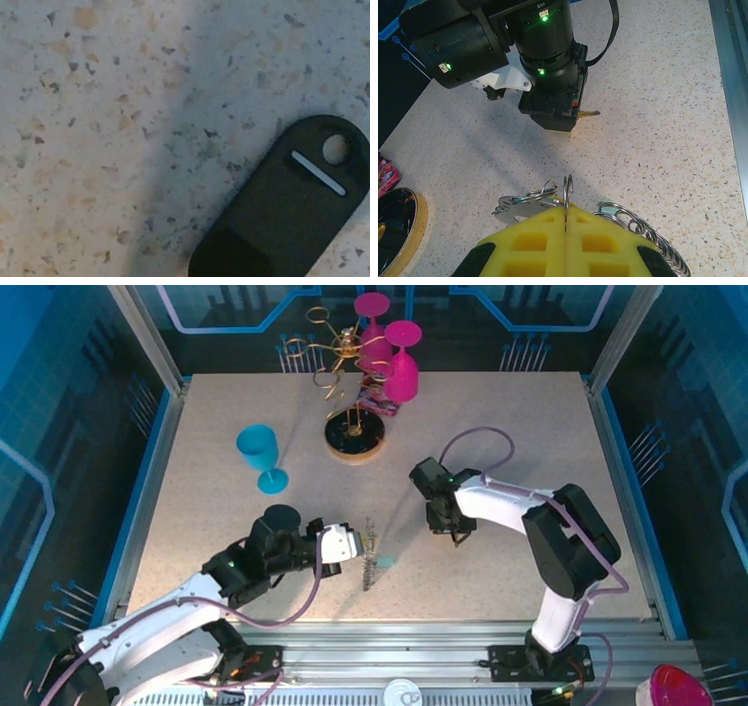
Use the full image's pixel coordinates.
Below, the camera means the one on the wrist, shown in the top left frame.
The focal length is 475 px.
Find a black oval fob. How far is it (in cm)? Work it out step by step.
Location: (283, 220)
Opposite edges: (239, 189), (323, 252)
Size in the image = √((323 − 239)² + (252 − 189)²) = 105 px
Real size ≈ 2.2 cm
Depth = focal length × real size / size in the image = 475 × 2.2 / 105 = 10.0 cm
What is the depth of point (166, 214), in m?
0.10
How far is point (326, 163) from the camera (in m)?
0.10
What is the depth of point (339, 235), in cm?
10.1
